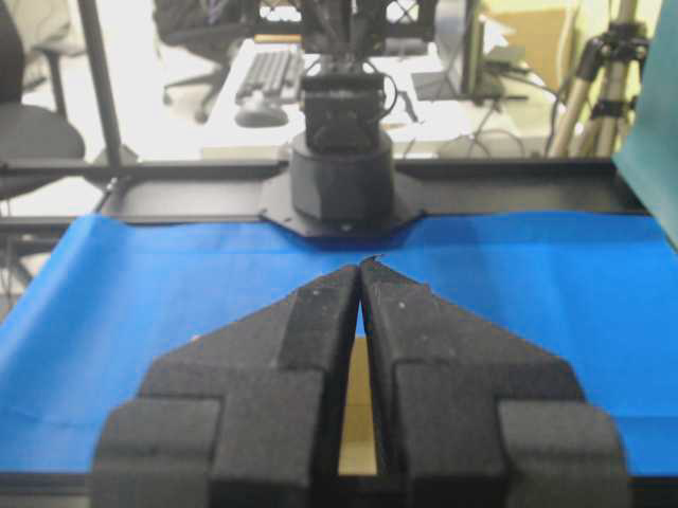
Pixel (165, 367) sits 8.8 centimetres from the camera.
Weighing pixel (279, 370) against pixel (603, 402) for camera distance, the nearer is pixel (279, 370).
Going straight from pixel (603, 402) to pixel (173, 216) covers 51.1 centimetres.
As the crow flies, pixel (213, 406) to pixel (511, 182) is 84.3 centimetres.
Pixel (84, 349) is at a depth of 60.3 centimetres.
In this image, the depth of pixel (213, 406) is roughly 8.1 centimetres.
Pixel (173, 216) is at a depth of 81.1 centimetres.
